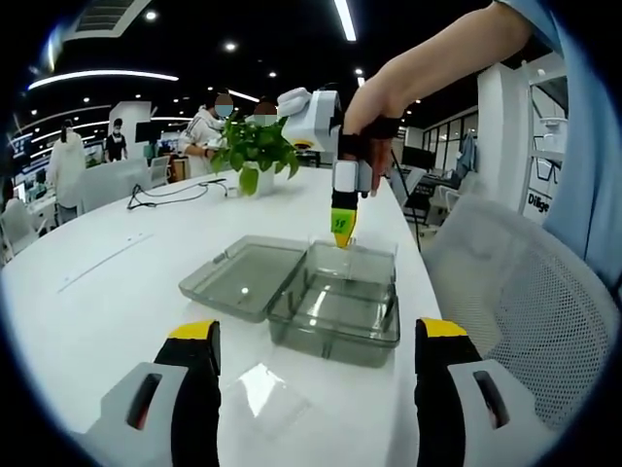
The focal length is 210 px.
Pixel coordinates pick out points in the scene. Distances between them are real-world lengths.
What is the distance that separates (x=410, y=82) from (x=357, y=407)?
30.6 centimetres

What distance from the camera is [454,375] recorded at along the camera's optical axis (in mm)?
51

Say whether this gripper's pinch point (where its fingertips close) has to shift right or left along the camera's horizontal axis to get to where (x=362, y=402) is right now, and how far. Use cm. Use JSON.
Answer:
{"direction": "right", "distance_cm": 3.5}

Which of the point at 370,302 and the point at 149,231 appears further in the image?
the point at 149,231

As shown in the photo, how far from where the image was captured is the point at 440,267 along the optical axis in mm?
312

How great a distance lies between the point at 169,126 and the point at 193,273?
19.722 feet

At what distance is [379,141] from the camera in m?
0.229

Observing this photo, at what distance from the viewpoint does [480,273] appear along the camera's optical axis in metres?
0.225

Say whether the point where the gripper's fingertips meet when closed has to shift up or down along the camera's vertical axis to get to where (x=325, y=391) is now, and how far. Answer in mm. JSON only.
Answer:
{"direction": "down", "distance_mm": 75}

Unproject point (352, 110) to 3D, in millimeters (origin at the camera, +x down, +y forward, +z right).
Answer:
(-131, 189, 39)

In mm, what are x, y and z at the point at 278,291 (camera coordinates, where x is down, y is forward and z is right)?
(59, 201, -38)

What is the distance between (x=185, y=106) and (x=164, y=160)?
10.976 feet

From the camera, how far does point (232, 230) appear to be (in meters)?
0.428

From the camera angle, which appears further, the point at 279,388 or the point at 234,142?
the point at 234,142

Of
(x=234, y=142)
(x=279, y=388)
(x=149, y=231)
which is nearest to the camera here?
(x=279, y=388)

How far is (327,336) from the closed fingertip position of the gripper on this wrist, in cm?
4.2

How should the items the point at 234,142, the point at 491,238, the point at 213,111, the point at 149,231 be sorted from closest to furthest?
1. the point at 491,238
2. the point at 149,231
3. the point at 234,142
4. the point at 213,111

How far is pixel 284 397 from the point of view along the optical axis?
0.126 meters

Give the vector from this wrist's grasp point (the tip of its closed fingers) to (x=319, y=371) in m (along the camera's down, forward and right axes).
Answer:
(0.066, 0.040, 0.000)

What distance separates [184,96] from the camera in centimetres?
366.9

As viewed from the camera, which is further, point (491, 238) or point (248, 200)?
point (248, 200)

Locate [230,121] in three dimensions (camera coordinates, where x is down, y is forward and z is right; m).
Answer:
(-0.401, 0.612, -0.305)

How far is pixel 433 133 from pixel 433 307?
648.2cm

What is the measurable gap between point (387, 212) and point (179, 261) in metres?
0.608

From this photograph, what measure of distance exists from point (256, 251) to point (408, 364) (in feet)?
0.843

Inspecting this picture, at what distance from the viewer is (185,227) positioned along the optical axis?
0.419 m

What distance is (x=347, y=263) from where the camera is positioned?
297 mm
